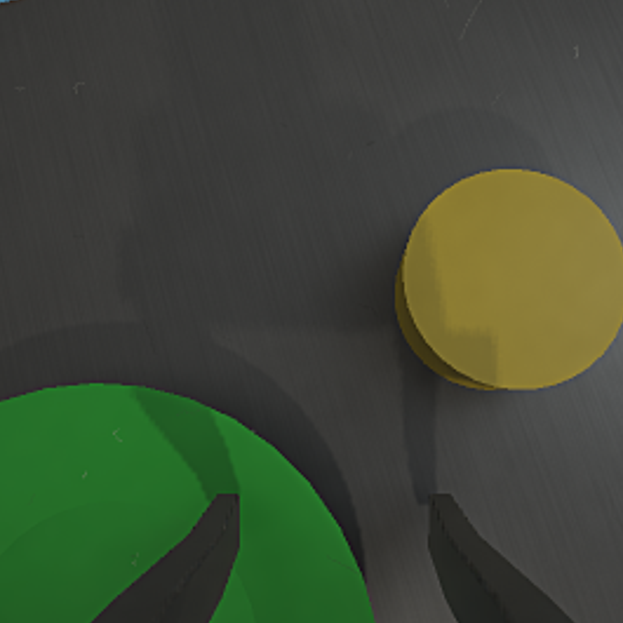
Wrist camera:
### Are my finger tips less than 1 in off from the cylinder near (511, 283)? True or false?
false

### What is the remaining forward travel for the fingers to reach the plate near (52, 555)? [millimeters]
10 mm

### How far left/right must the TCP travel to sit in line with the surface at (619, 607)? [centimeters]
right 8 cm

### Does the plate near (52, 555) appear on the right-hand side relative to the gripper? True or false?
false

